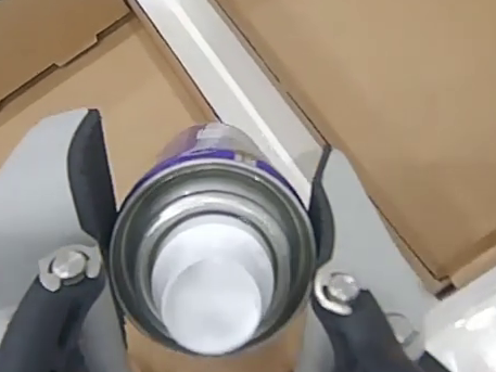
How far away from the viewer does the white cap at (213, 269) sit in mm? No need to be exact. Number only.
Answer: 99
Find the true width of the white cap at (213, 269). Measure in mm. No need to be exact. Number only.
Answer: 24
